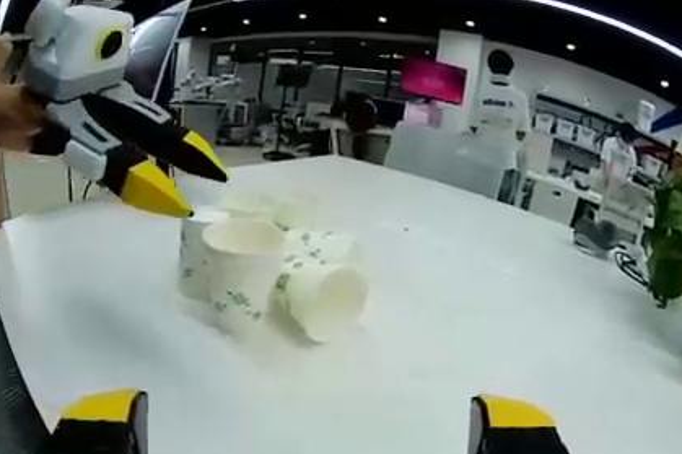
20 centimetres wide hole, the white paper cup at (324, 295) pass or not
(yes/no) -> yes
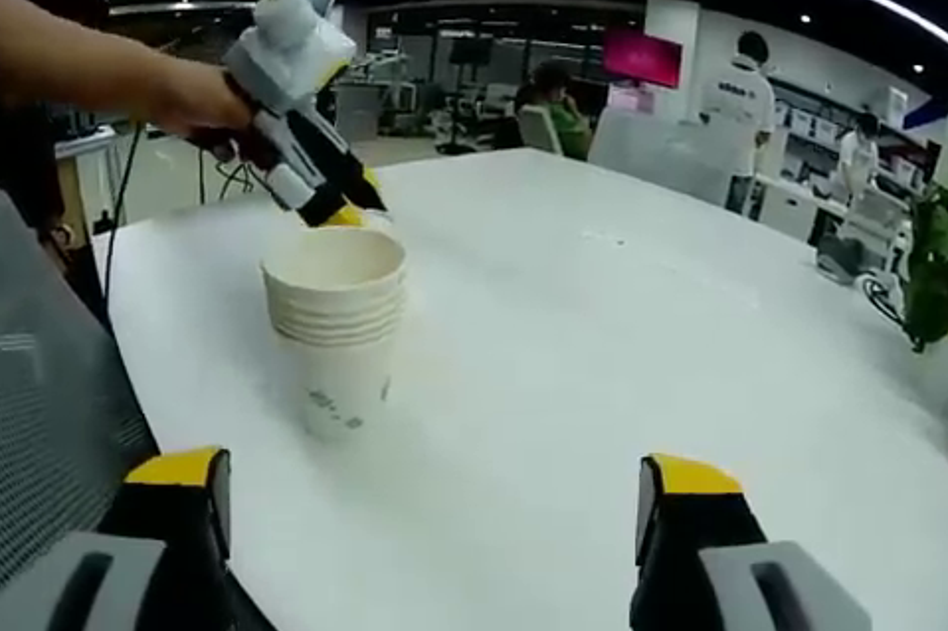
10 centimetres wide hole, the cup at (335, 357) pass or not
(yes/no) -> yes
